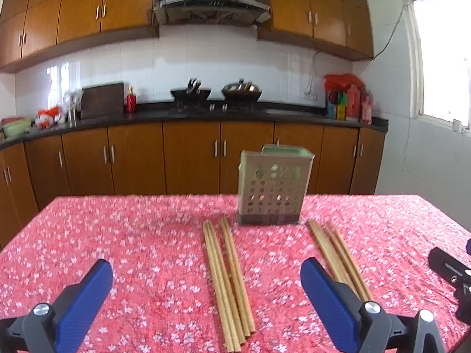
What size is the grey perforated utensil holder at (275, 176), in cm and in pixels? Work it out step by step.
True size: about 15.6 cm
Edges: (273, 224), (277, 145)
Size in the image = sqrt((277 - 273)^2 + (224 - 145)^2) = 79 px
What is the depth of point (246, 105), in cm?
164.4
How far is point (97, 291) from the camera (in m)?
0.09
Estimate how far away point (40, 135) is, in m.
1.31
